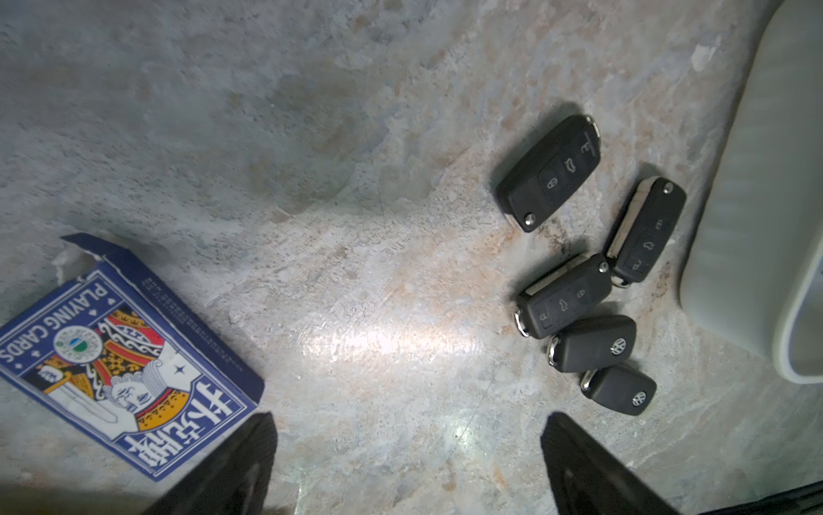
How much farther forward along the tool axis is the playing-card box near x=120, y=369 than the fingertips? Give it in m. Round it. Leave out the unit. 0.03
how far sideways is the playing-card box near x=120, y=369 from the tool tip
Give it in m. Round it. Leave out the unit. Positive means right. -0.12
